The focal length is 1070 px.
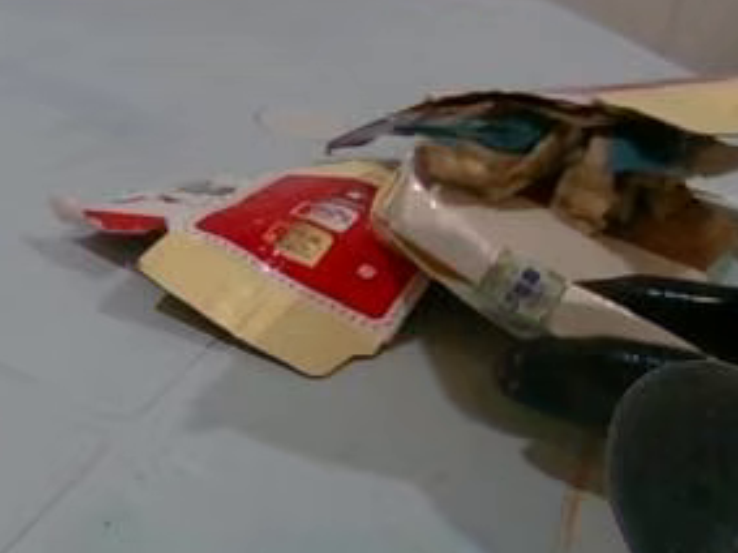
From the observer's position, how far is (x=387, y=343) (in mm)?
337

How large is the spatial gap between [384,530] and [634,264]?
180 millimetres

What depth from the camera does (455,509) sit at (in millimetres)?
275

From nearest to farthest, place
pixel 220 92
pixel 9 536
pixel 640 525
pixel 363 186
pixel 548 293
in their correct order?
pixel 640 525, pixel 9 536, pixel 548 293, pixel 363 186, pixel 220 92

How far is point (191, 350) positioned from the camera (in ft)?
1.023

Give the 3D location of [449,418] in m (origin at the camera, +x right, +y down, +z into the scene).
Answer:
(0.023, 0.042, 0.314)

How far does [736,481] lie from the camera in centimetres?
8.7

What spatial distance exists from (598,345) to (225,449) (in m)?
0.097

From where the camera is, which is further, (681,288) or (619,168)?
(619,168)

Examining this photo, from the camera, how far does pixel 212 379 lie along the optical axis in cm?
30.2

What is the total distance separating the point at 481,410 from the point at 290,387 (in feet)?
0.191

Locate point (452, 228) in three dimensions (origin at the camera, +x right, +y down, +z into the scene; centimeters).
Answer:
(2.2, -1.3, 28.8)

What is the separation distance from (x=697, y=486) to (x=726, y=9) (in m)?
1.077

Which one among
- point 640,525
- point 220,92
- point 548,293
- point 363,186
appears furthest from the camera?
point 220,92

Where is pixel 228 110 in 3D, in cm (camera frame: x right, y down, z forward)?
(-7.1, -8.4, 53.2)

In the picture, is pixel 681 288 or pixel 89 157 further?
pixel 89 157

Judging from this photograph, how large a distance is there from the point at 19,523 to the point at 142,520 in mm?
28

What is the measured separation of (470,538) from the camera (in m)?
0.267

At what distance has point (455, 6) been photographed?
89.8 cm

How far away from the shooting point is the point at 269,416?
293 millimetres

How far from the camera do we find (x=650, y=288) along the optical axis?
289 millimetres

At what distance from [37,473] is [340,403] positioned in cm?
9.5

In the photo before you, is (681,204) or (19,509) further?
(681,204)
